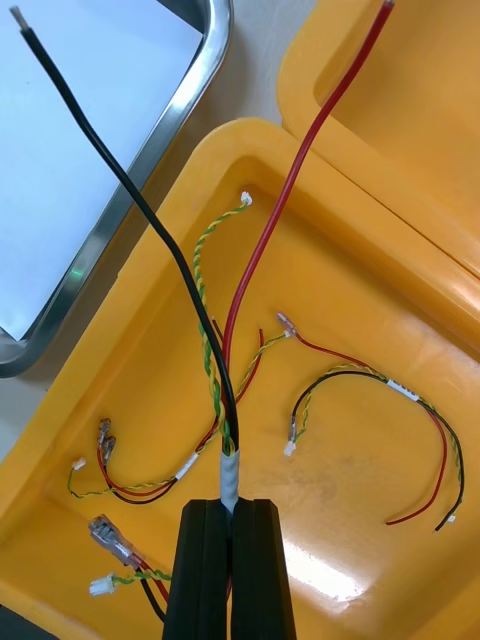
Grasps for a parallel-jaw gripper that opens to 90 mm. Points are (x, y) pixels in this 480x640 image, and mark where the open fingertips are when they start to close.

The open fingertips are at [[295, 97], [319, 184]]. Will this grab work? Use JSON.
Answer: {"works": false, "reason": "slips"}

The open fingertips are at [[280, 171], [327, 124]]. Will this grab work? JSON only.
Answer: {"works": false, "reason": "too_narrow"}

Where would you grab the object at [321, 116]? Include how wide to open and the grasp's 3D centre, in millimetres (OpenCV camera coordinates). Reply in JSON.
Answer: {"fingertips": [[276, 132], [330, 164]], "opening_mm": 26, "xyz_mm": [30, -70, 162]}

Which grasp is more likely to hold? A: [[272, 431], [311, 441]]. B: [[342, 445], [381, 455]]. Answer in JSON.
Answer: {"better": "A", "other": "misses"}

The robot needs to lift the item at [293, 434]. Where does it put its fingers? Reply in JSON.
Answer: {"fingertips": [[282, 472], [305, 380]]}

